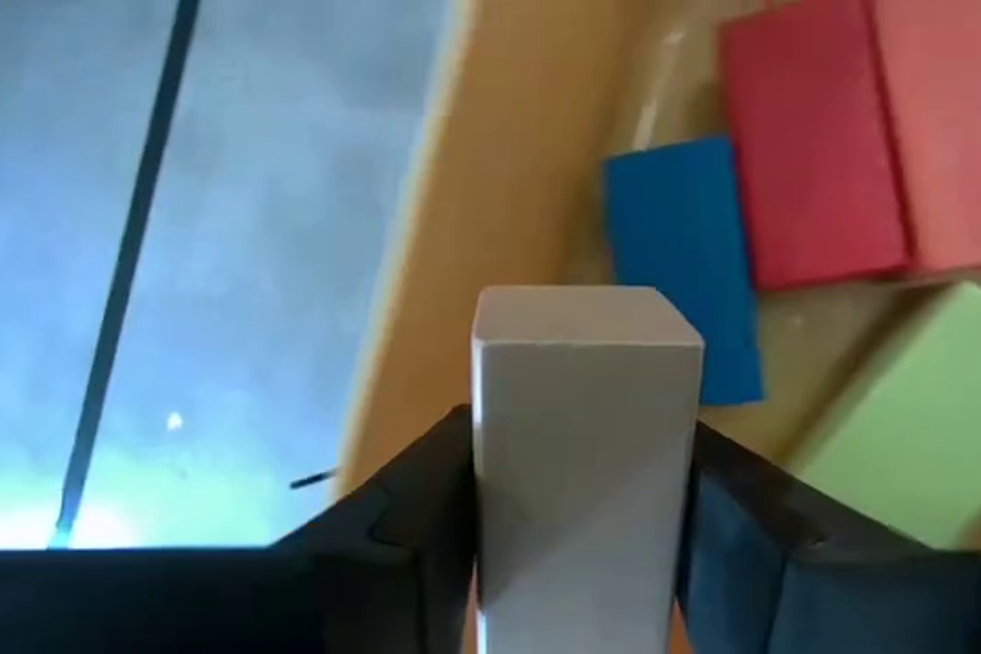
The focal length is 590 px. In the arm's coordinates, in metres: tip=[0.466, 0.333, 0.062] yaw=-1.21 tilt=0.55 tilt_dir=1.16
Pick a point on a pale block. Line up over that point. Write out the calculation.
Pale block: at (584, 455)
Spot straight below the gripper: (568, 434)
Gap right in the image ≈ 0.012 m
Gap up in the image ≈ 0.002 m
Image right, in the arm's axes = (cos(yaw), sin(yaw)) = (cos(-1.21), sin(-1.21)) = (0.353, -0.936)
Image up, in the arm's axes = (-sin(yaw), cos(yaw)) = (0.936, 0.353)
Move = gap right × image right + gap up × image up = 0.012 × (0.353, -0.936) + 0.002 × (0.936, 0.353) = (0.006, -0.011) m
New position = tip + move = (0.466, 0.333) + (0.006, -0.011) = (0.472, 0.322) m
Length of the move = √(0.006² + (-0.011)²) = 0.013 m
Lined up before the move (within 0.02 m)? 0.013 < 0.02, so yes
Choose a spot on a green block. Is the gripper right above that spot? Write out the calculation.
Green block: at (938, 427)
Spot straight below the gripper: (568, 434)
Gap right in the image ≈ 0.064 m
Gap up in the image ≈ 0.000 m
Image right, in the arm's axes = (cos(yaw), sin(yaw)) = (cos(-1.21), sin(-1.21)) = (0.353, -0.936)
Image up, in the arm's axes = (-sin(yaw), cos(yaw)) = (0.936, 0.353)
Move = gap right × image right + gap up × image up = 0.064 × (0.353, -0.936) + 0.000 × (0.936, 0.353) = (0.023, -0.060) m
New position = tip + move = (0.466, 0.333) + (0.023, -0.060) = (0.489, 0.273) m
Length of the move = √(0.023² + (-0.060)²) = 0.064 m
Lined up (within 0.02 m)? 0.064 ≥ 0.02, so no
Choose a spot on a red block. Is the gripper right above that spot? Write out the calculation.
Red block: at (811, 155)
Spot straight below the gripper: (568, 434)
Gap right in the image ≈ 0.043 m
Gap up in the image ≈ 0.054 m
Image right, in the arm's axes = (cos(yaw), sin(yaw)) = (cos(-1.21), sin(-1.21)) = (0.353, -0.936)
Image up, in the arm's axes = (-sin(yaw), cos(yaw)) = (0.936, 0.353)
Move = gap right × image right + gap up × image up = 0.043 × (0.353, -0.936) + 0.054 × (0.936, 0.353) = (0.066, -0.021) m
New position = tip + move = (0.466, 0.333) + (0.066, -0.021) = (0.532, 0.312) m
Length of the move = √(0.066² + (-0.021)²) = 0.069 m
Lined up (within 0.02 m)? 0.069 ≥ 0.02, so no
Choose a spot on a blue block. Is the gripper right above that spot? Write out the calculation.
Blue block: at (683, 255)
Spot straight below the gripper: (568, 434)
Gap right in the image ≈ 0.018 m
Gap up in the image ≈ 0.036 m
Image right, in the arm's axes = (cos(yaw), sin(yaw)) = (cos(-1.21), sin(-1.21)) = (0.353, -0.936)
Image up, in the arm's axes = (-sin(yaw), cos(yaw)) = (0.936, 0.353)
Move = gap right × image right + gap up × image up = 0.018 × (0.353, -0.936) + 0.036 × (0.936, 0.353) = (0.040, -0.004) m
New position = tip + move = (0.466, 0.333) + (0.040, -0.004) = (0.506, 0.329) m
Length of the move = √(0.040² + (-0.004)²) = 0.040 m
Lined up (within 0.02 m)? 0.040 ≥ 0.02, so no
